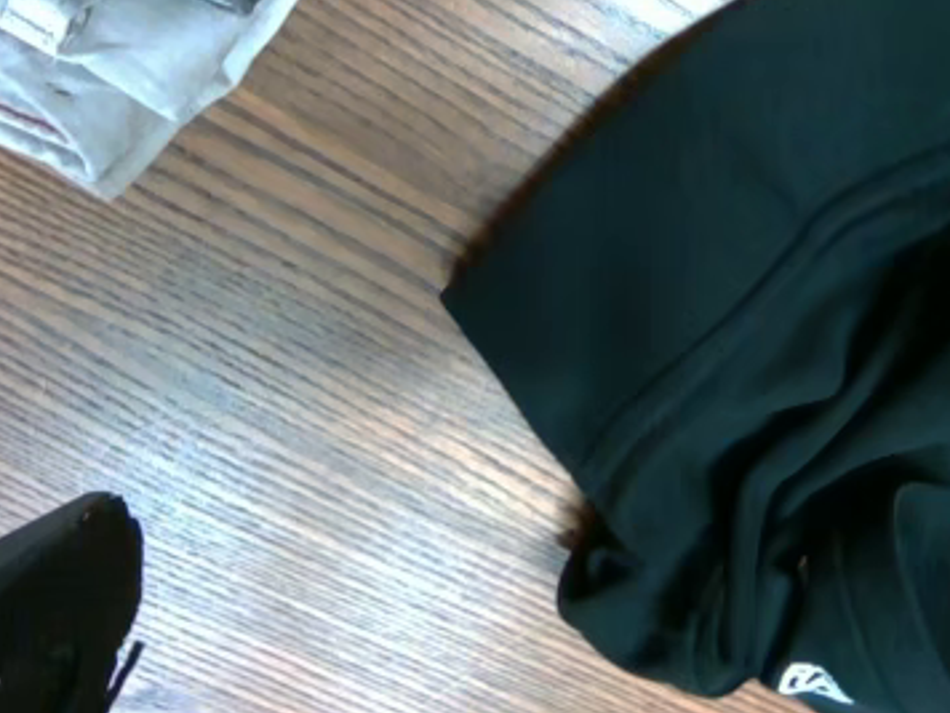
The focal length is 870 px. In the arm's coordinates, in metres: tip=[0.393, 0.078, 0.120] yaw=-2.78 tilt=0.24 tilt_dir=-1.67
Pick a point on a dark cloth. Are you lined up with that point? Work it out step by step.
Dark cloth: at (916, 284)
Where the gripper would land: (498, 261)
Gap right in the image ≈ 0.103 m
Gap up in the image ≈ -0.006 m
Image right, in the arm's axes = (cos(yaw), sin(yaw)) = (cos(-2.78), sin(-2.78)) = (-0.935, -0.354)
Image up, in the arm's axes = (-sin(yaw), cos(yaw)) = (0.354, -0.935)
Move = gap right × image right + gap up × image up = 0.103 × (-0.935, -0.354) + (-0.006) × (0.354, -0.935) = (-0.098, -0.031) m
Goal = tip + move = (0.393, 0.078) + (-0.098, -0.031) = (0.295, 0.047) m
Distance to move = √((-0.098)² + (-0.031)²) = 0.103 m
Lined up (within 0.02 m)? 0.103 ≥ 0.02, so no
